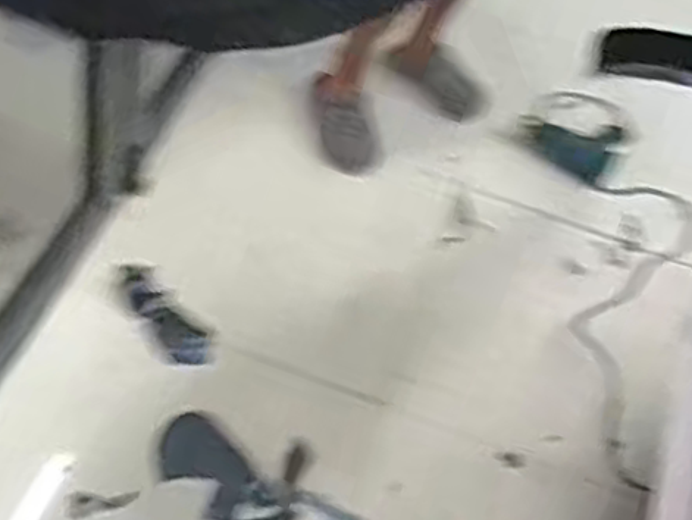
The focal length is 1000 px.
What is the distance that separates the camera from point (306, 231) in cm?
203.8

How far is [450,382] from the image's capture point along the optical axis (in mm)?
1833

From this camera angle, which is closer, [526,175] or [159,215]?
[159,215]

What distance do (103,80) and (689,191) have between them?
1.379 m

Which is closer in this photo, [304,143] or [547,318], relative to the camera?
[547,318]

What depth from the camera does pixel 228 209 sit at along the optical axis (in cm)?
199.9

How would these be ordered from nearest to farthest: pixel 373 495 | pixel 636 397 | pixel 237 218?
1. pixel 373 495
2. pixel 636 397
3. pixel 237 218

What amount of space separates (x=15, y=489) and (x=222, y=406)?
35.5 centimetres

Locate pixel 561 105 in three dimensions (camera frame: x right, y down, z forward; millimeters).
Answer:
(486, -348, 2282)

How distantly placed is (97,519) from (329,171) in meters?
0.938

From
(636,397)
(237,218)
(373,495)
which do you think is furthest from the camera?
(237,218)

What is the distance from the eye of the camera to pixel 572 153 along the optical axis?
2.191 meters

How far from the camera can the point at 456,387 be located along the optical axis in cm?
182.2

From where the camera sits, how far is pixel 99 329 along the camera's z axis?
1670 mm

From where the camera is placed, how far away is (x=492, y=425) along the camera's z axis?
5.741ft

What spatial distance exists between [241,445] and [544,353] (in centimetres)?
61.6

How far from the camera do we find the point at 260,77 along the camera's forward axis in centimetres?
209.2

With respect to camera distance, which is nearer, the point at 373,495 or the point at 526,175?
the point at 373,495

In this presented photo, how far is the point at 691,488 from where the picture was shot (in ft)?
3.204

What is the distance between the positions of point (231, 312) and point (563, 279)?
0.666m

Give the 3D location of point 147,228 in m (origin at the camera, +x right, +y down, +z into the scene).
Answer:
(-0.377, -0.060, 1.892)

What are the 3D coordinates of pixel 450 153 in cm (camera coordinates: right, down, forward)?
(22.4, -22.9, 216.8)

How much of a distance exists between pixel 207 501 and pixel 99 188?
0.608 m
